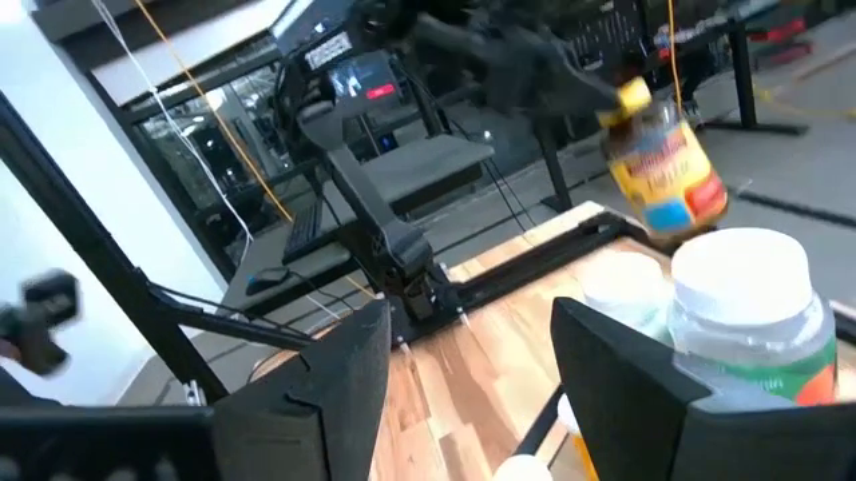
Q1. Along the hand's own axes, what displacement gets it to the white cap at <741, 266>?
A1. Right: 4.7in, down: 0.8in, forward: 2.9in

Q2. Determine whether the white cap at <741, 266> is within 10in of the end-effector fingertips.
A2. Yep

